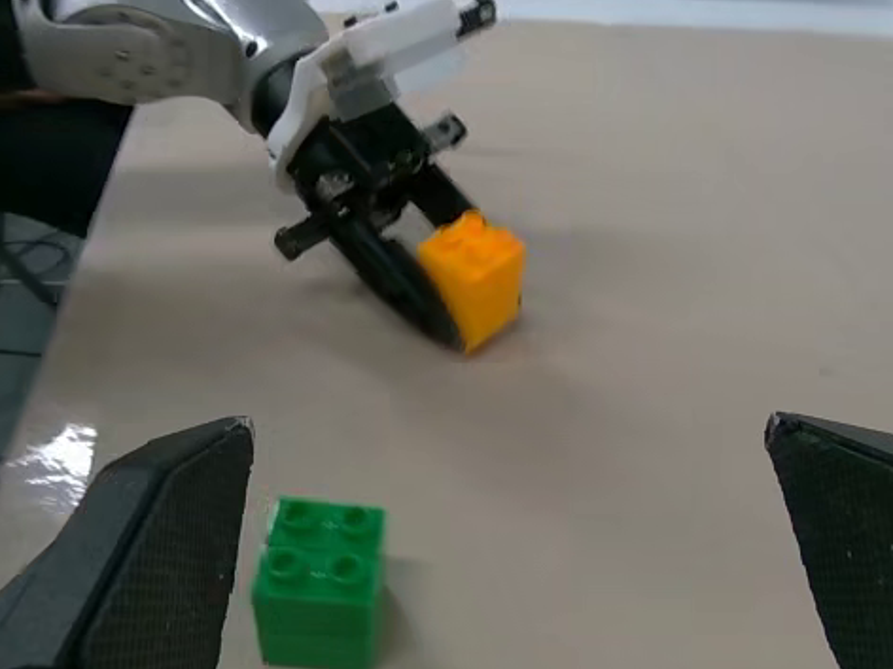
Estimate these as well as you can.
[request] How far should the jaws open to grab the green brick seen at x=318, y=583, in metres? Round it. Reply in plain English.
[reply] A grasp on the green brick seen at x=318, y=583 requires a jaw opening of about 0.03 m.
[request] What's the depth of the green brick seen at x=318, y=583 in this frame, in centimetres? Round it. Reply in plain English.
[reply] Seen from the camera, the green brick seen at x=318, y=583 lies at a depth of 18 cm.
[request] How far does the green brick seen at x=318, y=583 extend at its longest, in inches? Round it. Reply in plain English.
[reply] The actual length of the green brick seen at x=318, y=583 is close to 2 in.
